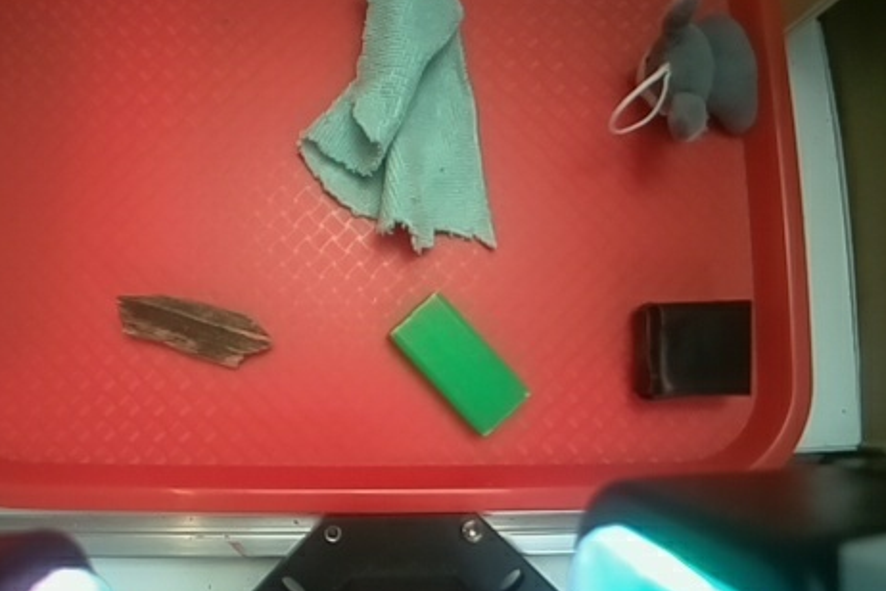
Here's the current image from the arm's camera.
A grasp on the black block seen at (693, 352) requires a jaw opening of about 5.1 cm.
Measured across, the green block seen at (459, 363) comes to 3.1 cm.
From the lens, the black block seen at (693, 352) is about 27.7 cm away.
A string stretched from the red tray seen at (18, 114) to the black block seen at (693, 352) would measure 33.5 cm.
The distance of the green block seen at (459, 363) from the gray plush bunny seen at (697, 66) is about 16.5 cm.
